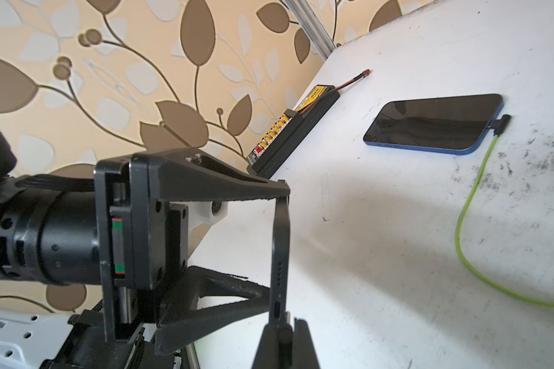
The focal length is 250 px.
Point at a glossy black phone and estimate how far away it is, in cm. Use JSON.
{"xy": [442, 124], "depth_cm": 28.5}
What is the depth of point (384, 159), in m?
0.326
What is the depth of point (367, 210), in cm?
29.7
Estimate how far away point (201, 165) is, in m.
0.173
